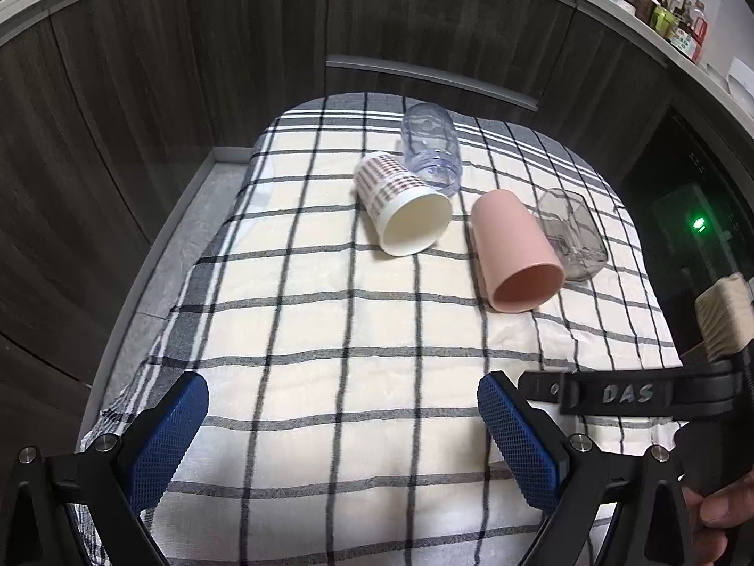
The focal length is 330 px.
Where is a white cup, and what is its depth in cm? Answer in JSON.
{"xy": [410, 213], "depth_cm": 27.5}
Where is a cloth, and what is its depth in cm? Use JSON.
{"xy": [339, 476], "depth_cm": 20.3}
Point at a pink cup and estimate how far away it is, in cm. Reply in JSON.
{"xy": [519, 264], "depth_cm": 23.5}
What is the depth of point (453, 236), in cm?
33.1
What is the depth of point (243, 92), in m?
0.830
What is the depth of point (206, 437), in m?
0.207
